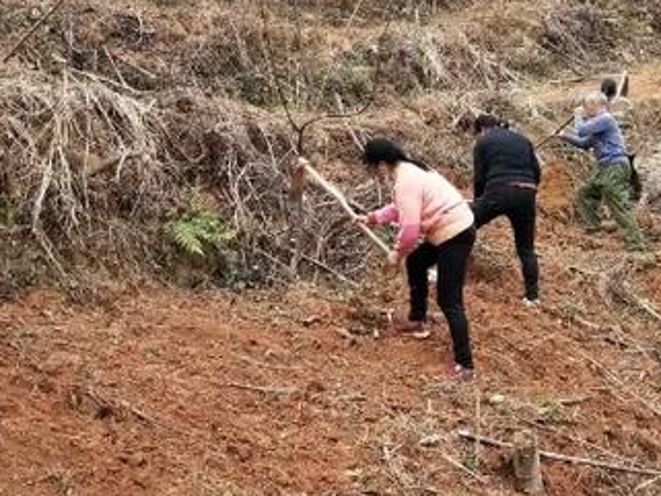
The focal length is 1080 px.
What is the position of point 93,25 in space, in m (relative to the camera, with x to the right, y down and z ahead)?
(-2.00, -1.88, 9.08)

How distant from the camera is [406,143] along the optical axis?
9121mm

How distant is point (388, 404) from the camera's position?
5.18 m

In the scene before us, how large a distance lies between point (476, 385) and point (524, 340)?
0.88m

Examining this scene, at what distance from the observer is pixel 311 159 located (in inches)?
315

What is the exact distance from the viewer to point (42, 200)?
5.95m

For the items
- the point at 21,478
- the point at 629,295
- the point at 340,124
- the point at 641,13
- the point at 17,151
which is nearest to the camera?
the point at 21,478

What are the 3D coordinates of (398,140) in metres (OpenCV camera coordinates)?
(0.58, -0.91, 9.06)

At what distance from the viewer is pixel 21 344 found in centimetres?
506

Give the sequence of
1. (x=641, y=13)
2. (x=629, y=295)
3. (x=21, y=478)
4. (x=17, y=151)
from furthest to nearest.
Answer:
(x=641, y=13)
(x=629, y=295)
(x=17, y=151)
(x=21, y=478)

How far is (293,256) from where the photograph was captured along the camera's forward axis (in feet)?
22.1

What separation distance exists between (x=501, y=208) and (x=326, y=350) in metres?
1.46

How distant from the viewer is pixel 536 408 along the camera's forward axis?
5265mm

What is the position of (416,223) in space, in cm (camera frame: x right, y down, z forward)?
(43, -12, 529)

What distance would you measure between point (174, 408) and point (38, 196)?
5.71ft

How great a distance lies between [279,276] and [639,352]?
7.27 ft

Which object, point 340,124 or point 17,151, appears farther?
point 340,124

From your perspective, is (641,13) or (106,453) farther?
(641,13)

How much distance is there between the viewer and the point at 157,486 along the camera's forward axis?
13.6 feet

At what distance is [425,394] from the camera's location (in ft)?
17.5

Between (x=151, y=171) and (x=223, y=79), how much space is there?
2.93 metres

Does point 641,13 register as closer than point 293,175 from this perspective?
No

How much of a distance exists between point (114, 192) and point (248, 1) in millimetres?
5747
